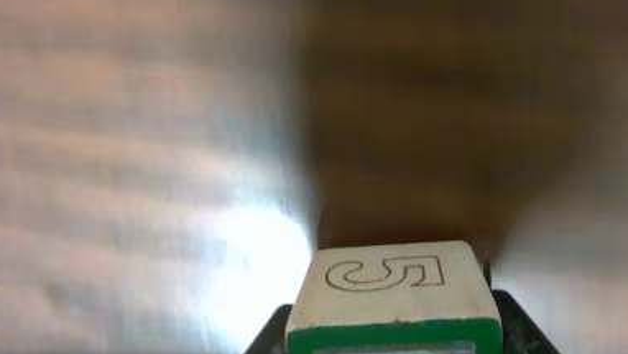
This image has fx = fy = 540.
1. depth from camera for pixel (x=176, y=63)
In inches, please. Number only.
3.9
2. For this image, determine the depth of pixel (x=45, y=191). In inches, please. Number only.
4.5
3. So how far is pixel (x=566, y=45) from pixel (x=45, y=191) (inches)? Number only.
4.1
4. Compare pixel (x=273, y=68) with pixel (x=449, y=316): which one is closer to the camera?
pixel (x=449, y=316)
